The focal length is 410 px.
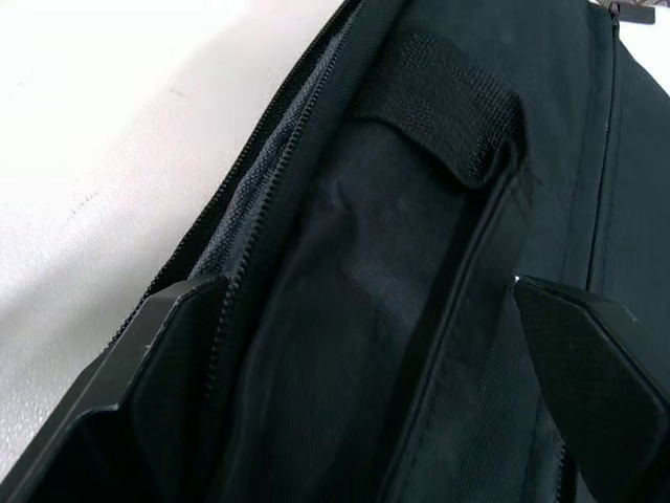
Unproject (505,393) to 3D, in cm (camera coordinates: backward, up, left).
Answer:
(-10.4, -3.7, -4.4)

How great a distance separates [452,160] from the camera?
115 millimetres

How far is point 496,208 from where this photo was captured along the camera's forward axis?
11.6cm

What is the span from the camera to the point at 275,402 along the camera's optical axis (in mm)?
89

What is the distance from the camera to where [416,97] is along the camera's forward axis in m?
0.116

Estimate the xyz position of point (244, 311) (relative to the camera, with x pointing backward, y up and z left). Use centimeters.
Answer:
(-8.9, -1.3, 1.9)

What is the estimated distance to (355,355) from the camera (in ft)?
0.317

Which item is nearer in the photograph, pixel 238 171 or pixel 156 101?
pixel 238 171

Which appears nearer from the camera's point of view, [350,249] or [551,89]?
[350,249]

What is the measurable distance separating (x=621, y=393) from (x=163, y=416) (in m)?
0.073

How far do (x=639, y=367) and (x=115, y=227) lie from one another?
0.439 ft

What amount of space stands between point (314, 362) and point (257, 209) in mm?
37

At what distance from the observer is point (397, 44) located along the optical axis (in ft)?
0.391

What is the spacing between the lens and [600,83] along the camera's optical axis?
169 millimetres

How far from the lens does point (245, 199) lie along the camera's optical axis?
0.313ft

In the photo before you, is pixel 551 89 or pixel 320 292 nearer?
pixel 320 292

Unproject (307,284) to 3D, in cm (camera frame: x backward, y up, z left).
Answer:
(-9.8, -0.8, 0.6)

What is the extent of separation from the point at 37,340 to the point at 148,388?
72mm

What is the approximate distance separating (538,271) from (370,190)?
0.184 feet

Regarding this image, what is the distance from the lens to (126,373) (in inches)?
2.40

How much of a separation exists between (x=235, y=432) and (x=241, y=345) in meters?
0.018
